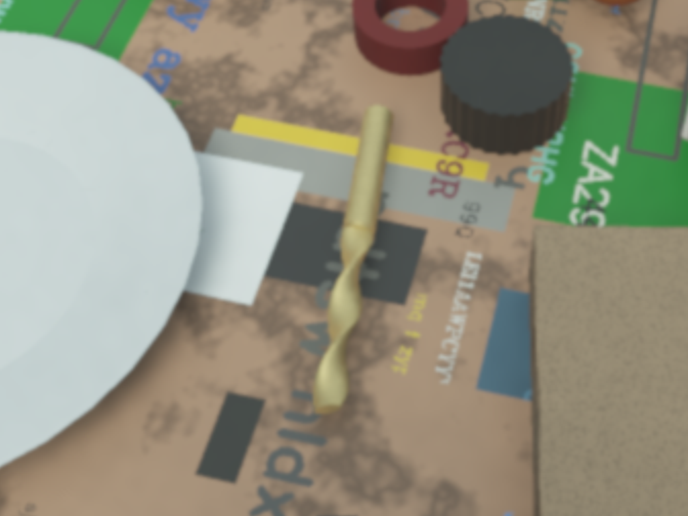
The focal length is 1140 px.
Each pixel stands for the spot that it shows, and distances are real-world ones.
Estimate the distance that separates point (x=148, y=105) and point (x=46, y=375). roughly 118 millimetres
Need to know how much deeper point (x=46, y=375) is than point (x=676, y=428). roughly 57 millimetres
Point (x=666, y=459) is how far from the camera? roughly 367 millimetres
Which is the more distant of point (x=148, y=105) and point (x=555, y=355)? point (x=148, y=105)
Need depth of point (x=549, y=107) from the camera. roughly 457 millimetres
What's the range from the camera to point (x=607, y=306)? roughly 397 millimetres
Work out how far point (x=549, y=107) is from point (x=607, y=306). roughly 99 millimetres
